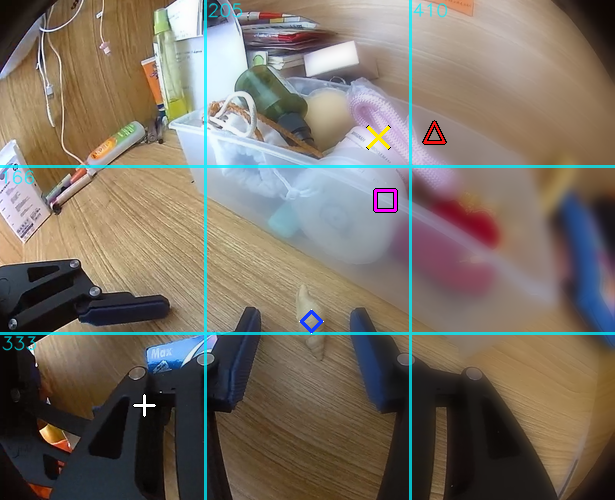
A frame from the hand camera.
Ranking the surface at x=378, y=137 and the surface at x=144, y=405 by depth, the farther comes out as the surface at x=378, y=137.
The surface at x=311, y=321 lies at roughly 121 mm from the camera.
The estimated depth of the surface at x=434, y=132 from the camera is 172 mm.
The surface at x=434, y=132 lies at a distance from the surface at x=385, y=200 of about 154 mm.
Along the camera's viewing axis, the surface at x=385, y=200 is 84 mm out.
